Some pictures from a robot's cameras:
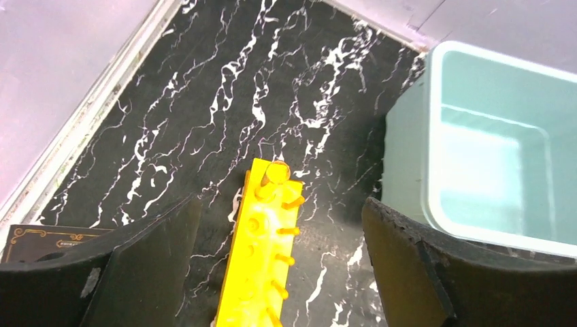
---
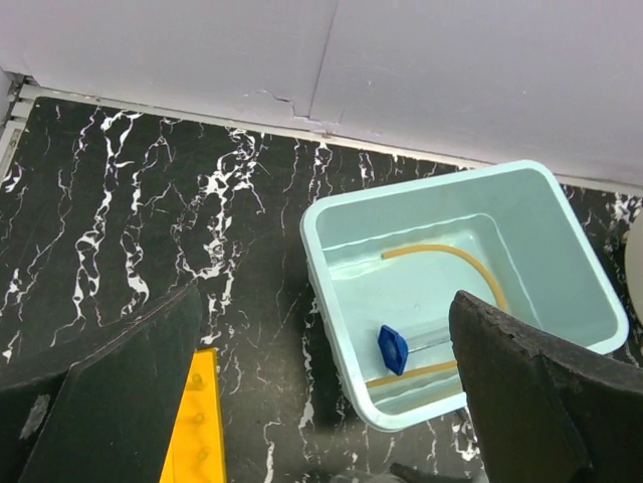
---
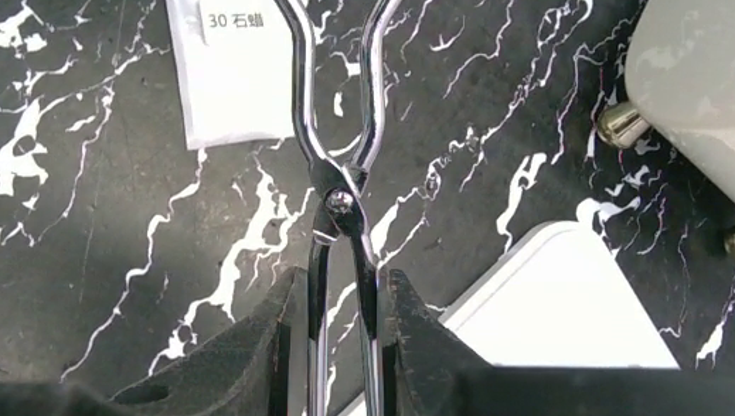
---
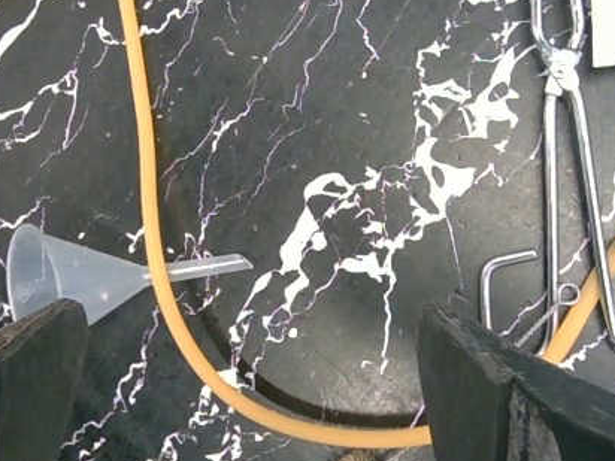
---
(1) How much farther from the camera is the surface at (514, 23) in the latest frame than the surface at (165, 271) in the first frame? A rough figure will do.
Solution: 17 cm
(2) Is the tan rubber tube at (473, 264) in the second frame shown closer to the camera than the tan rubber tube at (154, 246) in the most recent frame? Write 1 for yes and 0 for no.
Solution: 0
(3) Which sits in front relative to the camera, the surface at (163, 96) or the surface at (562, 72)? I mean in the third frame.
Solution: the surface at (163, 96)
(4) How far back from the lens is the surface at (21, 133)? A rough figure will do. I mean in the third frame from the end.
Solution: 54 cm
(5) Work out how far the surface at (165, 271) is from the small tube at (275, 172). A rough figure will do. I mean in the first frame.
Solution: 21 cm
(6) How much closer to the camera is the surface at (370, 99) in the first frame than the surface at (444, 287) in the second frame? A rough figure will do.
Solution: 10 cm
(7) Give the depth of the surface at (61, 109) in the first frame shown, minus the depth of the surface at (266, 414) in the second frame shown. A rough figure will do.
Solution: -9 cm
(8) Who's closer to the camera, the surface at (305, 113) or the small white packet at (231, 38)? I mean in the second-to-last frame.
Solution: the surface at (305, 113)
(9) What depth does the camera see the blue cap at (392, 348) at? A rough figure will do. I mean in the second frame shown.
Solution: 49 cm
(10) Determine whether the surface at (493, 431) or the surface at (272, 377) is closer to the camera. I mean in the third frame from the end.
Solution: the surface at (493, 431)
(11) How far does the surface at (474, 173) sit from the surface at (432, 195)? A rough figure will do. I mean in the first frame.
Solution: 24 cm
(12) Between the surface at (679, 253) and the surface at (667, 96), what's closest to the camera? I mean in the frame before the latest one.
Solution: the surface at (667, 96)
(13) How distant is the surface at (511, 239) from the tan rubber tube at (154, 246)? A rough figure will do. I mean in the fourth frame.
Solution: 16 cm
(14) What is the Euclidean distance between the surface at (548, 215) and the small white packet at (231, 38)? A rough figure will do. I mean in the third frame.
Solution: 19 cm
